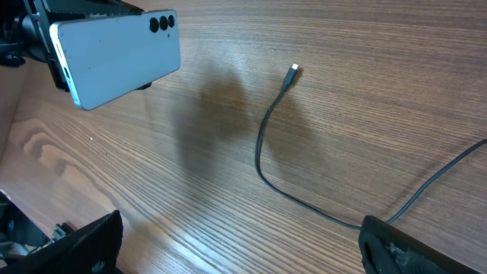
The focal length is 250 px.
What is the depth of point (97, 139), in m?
0.54
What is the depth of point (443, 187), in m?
0.26
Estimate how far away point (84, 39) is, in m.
0.20
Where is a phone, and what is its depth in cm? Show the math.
Position in the image: (117, 50)
Edges: (112, 16), (121, 94)
Size in pixels = √((121 - 112)² + (94 - 16)²) = 79 px
Actual size ≈ 6.9 cm
Distance from the camera = focal length · actual size / size in pixels = 250 · 6.9 / 79 = 21.8 cm
